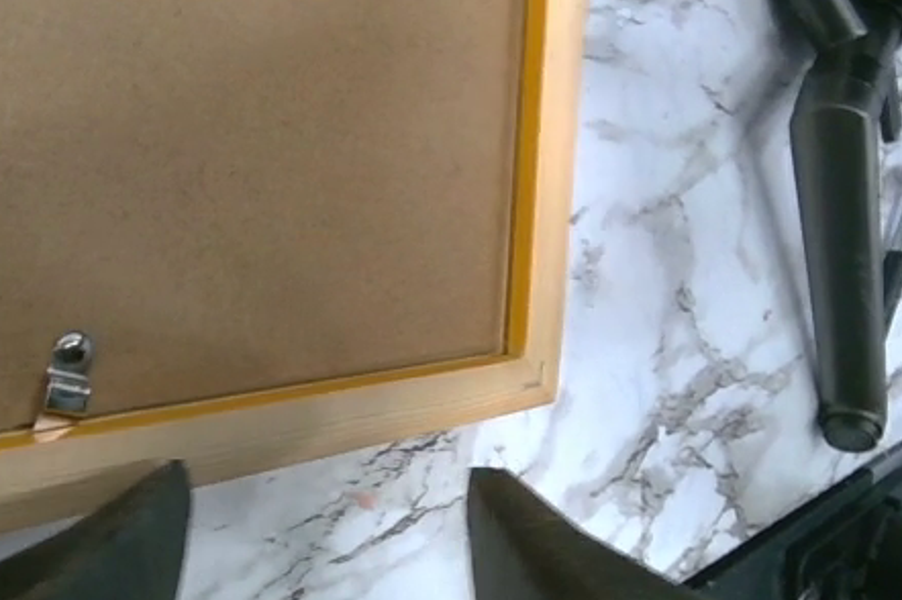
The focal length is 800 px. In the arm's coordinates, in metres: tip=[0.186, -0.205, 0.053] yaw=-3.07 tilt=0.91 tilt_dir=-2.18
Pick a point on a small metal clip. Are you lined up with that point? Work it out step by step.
Small metal clip: at (68, 388)
Spot straight below the gripper: (261, 457)
Offset right in the image ≈ -0.038 m
Offset up in the image ≈ 0.019 m
Image right, in the arm's axes = (cos(yaw), sin(yaw)) = (cos(-3.07), sin(-3.07)) = (-0.997, -0.072)
Image up, in the arm's axes = (-sin(yaw), cos(yaw)) = (0.072, -0.997)
Move = offset right * image right + offset up * image up = -0.038 * (-0.997, -0.072) + 0.019 * (0.072, -0.997) = (0.039, -0.016) m
Goal = tip + move = (0.186, -0.205) + (0.039, -0.016) = (0.225, -0.221) m
Distance to move = sqrt(0.039^2 + (-0.016)^2) = 0.042 m
Lined up (within 0.02 m)? 0.042 >= 0.02, so no
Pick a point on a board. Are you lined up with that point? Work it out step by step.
Board: at (245, 137)
Spot straight below the gripper: (261, 457)
Offset right in the image ≈ 0.001 m
Offset up in the image ≈ 0.064 m
Image right, in the arm's axes = (cos(yaw), sin(yaw)) = (cos(-3.07), sin(-3.07)) = (-0.997, -0.072)
Image up, in the arm's axes = (-sin(yaw), cos(yaw)) = (0.072, -0.997)
Move = offset right * image right + offset up * image up = 0.001 * (-0.997, -0.072) + 0.064 * (0.072, -0.997) = (0.004, -0.064) m
Goal = tip + move = (0.186, -0.205) + (0.004, -0.064) = (0.190, -0.269) m
Distance to move = sqrt(0.004^2 + (-0.064)^2) = 0.064 m
Lined up (within 0.02 m)? 0.064 >= 0.02, so no
